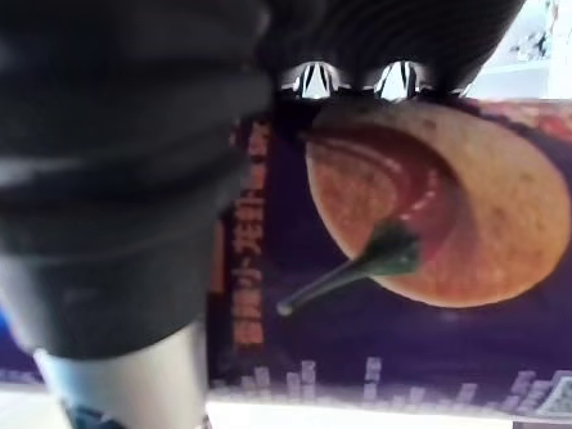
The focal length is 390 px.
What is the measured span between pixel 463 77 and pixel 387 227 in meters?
0.043

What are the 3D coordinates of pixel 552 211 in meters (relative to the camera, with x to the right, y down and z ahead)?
(0.050, 0.000, 0.075)

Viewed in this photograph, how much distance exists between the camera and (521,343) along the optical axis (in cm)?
7.3

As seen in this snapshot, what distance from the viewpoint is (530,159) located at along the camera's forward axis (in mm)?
78

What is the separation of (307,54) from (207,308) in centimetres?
5.5

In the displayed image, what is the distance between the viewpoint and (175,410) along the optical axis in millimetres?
67

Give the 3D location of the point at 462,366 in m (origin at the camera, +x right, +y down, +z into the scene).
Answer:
(0.034, 0.030, 0.075)

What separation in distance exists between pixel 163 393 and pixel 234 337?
0.017 meters

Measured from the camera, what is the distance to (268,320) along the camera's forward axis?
0.075 metres

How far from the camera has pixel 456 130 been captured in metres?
0.081

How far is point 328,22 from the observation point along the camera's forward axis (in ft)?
0.249

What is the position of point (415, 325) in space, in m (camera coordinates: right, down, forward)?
(0.025, 0.022, 0.074)

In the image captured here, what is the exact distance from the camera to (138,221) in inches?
2.02

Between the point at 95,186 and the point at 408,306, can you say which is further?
the point at 408,306

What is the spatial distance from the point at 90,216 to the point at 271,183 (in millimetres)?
37

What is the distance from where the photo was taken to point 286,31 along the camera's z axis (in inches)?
2.73

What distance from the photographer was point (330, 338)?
75 mm

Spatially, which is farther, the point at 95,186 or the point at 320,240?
the point at 320,240

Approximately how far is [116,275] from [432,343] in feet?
0.192

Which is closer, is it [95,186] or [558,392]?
[95,186]

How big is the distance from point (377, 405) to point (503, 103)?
69mm
